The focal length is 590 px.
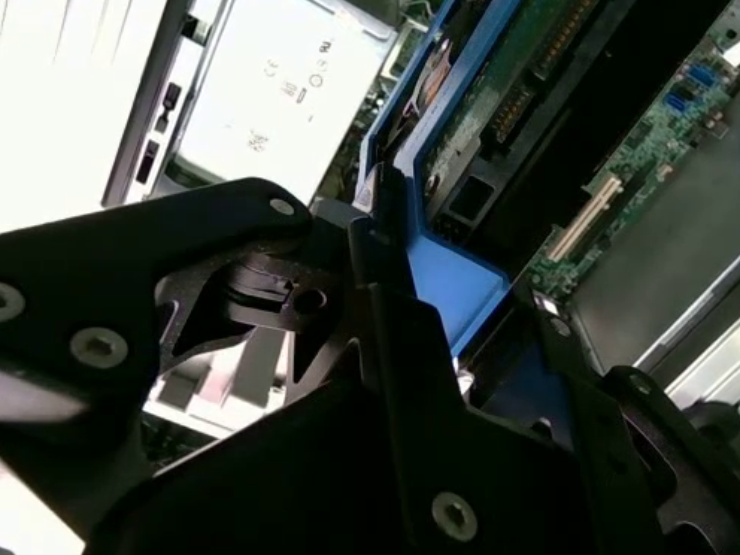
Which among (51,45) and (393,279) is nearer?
(393,279)

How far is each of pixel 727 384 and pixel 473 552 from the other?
64.5 cm

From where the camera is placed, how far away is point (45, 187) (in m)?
0.516

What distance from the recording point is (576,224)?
1.549 ft

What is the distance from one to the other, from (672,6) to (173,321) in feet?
0.340

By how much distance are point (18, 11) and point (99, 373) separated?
1.588 feet

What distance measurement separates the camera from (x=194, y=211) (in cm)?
10.0

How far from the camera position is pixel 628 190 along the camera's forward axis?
467 mm

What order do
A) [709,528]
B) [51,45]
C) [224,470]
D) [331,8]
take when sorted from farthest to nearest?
1. [51,45]
2. [331,8]
3. [709,528]
4. [224,470]

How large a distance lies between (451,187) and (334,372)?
51 mm

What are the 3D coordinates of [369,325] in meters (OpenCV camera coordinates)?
(0.000, 0.007, 0.091)

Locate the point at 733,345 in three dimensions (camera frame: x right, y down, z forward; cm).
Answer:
(36.2, 6.8, 56.7)

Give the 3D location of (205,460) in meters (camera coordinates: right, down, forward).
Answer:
(-0.019, 0.021, 0.069)

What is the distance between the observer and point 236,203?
10.6cm

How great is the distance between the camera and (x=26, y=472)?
2.60 inches

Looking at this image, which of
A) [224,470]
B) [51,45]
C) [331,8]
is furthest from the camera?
[51,45]

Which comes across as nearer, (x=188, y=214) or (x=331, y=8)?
(x=188, y=214)

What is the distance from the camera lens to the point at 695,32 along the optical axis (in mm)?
104

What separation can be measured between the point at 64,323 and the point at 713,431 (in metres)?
0.690

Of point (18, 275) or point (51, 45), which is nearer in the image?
point (18, 275)

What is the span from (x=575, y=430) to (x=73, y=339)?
0.073 meters

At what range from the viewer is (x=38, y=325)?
6.9cm

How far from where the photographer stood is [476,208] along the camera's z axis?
0.416ft
